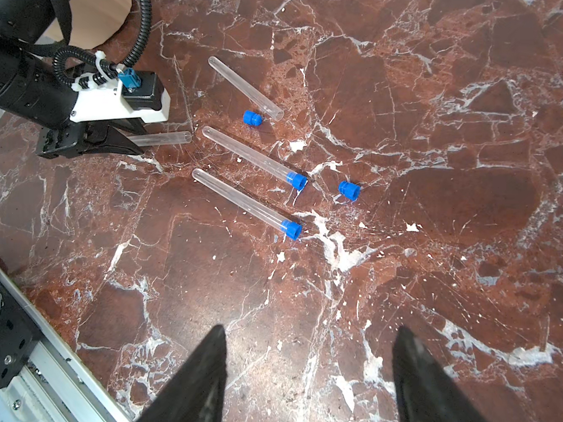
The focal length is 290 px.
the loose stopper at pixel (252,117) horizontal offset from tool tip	74 mm to the left
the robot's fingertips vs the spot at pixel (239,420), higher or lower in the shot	higher
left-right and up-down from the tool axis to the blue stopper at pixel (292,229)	19 mm to the left / 99 mm down
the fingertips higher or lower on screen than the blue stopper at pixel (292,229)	lower
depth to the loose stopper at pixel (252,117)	364 mm
